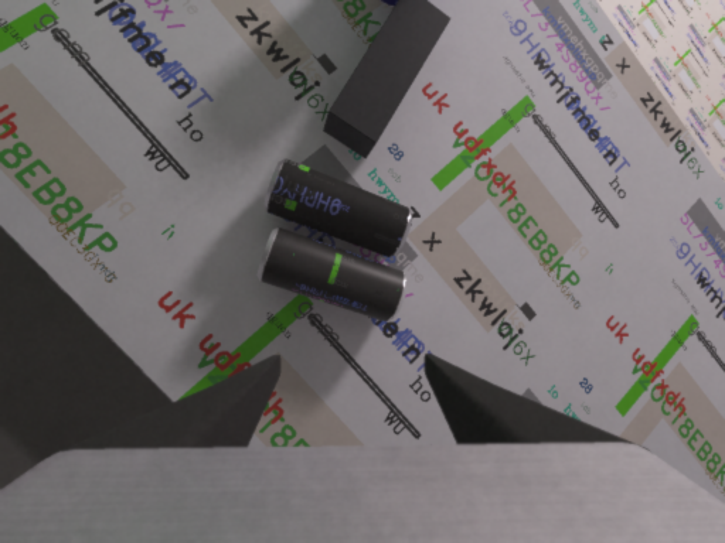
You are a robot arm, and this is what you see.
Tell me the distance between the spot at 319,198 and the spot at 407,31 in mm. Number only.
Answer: 193
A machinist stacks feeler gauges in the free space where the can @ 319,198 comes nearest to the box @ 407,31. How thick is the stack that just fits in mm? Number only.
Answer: 42
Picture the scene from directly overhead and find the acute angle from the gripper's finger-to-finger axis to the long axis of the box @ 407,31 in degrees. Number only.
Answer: 60
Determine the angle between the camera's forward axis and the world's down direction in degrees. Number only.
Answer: 13
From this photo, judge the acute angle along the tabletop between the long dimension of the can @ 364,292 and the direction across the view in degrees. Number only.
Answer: 18
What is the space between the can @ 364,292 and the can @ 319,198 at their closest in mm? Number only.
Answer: 9
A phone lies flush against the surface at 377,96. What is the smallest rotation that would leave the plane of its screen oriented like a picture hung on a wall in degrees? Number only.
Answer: 90
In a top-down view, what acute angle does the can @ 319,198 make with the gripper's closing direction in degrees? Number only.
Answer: 19
